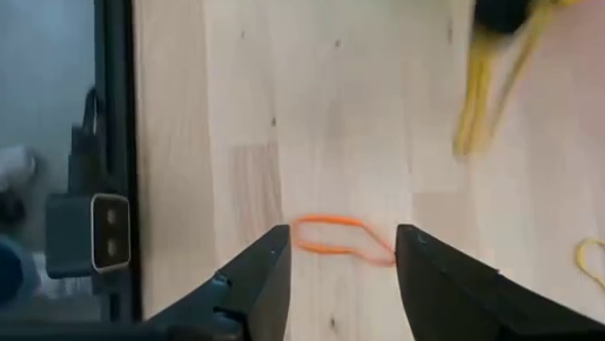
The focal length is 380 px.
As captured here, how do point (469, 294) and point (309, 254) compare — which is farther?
point (309, 254)

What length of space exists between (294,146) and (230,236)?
0.254 ft

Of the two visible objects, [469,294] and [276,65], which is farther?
[276,65]

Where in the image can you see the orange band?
(340, 236)

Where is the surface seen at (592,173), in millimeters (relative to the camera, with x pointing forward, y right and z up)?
(290, 224, -2)

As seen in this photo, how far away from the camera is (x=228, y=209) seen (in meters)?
0.266

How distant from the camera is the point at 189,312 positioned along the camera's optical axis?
2.34 inches

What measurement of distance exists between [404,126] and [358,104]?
0.038m

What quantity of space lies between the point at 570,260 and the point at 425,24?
209 millimetres

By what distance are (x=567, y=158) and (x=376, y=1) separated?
0.190 metres

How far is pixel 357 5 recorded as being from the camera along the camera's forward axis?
29.2cm

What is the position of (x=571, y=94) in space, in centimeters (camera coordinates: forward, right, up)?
(29.7, 21.1, 5.9)

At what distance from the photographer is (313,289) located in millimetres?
263

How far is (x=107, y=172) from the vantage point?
0.844 feet

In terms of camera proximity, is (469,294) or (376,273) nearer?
(469,294)

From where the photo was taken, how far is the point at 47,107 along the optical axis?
28.0 centimetres

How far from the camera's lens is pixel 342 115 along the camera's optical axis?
0.920 ft

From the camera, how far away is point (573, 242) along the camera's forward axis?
28.2 centimetres
